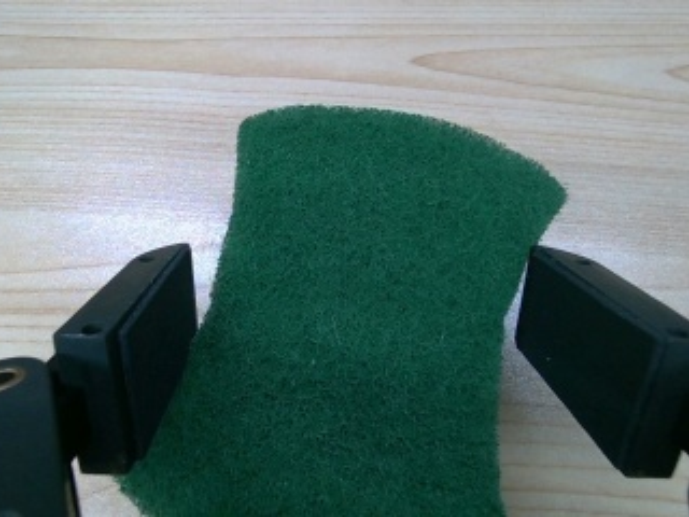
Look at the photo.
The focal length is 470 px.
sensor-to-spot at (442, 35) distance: 15.5 cm
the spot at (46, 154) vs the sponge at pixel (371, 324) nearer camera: the sponge at pixel (371, 324)
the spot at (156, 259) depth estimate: 8.6 cm
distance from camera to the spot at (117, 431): 6.5 cm
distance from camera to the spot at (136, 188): 13.7 cm
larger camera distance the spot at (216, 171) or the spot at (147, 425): the spot at (216, 171)
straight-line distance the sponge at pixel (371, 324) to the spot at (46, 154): 12.3 cm
